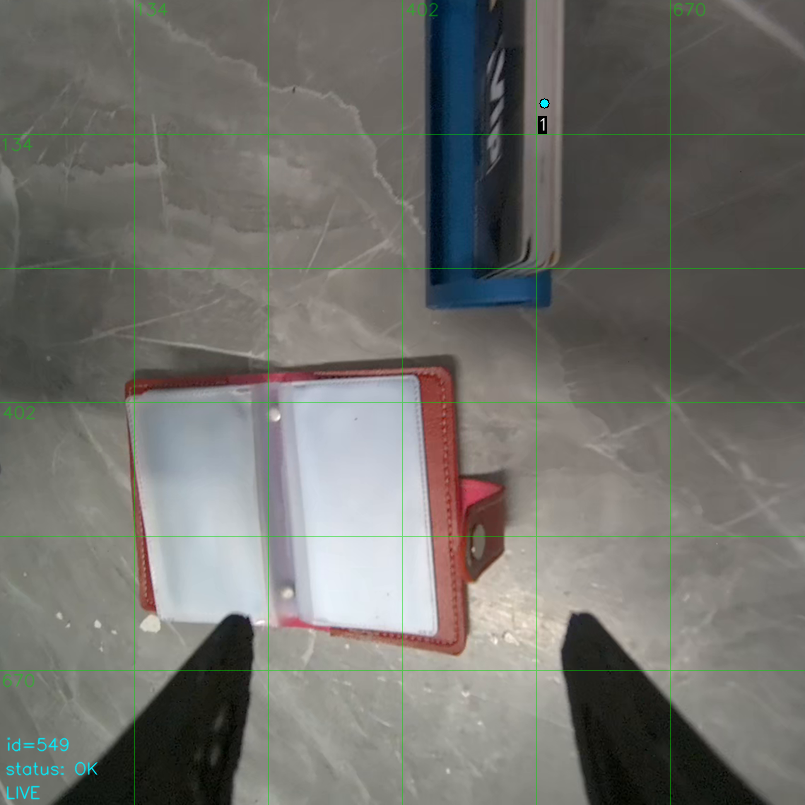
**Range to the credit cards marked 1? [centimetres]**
11.0 cm

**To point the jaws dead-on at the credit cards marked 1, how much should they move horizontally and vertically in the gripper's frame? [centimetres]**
3.5 cm to the right and 9.0 cm up

